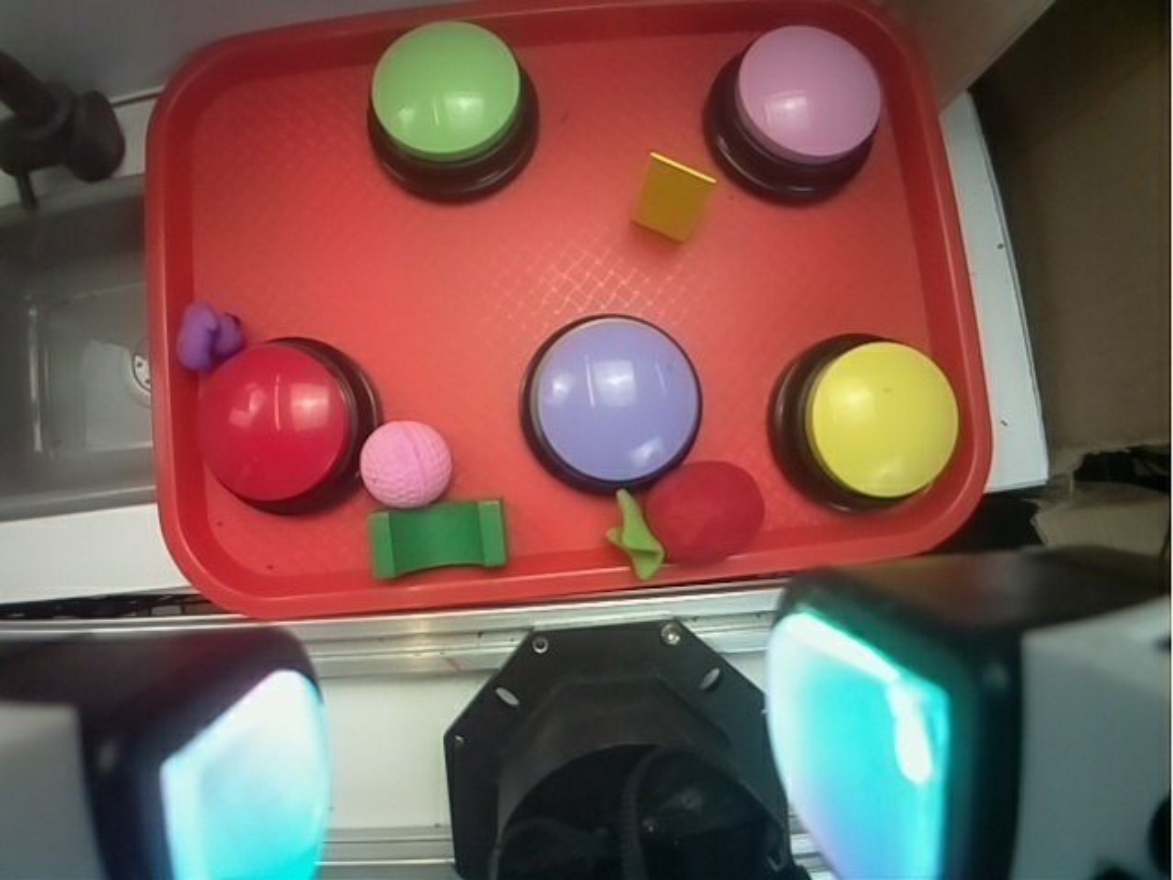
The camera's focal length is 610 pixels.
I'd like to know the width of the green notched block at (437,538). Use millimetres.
29 millimetres
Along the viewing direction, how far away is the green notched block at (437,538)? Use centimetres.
27.4 centimetres
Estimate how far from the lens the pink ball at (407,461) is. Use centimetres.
26.1 centimetres
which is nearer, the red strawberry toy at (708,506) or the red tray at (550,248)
the red strawberry toy
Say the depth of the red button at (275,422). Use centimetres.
25.7 centimetres
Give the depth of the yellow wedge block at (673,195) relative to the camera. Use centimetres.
26.6 centimetres
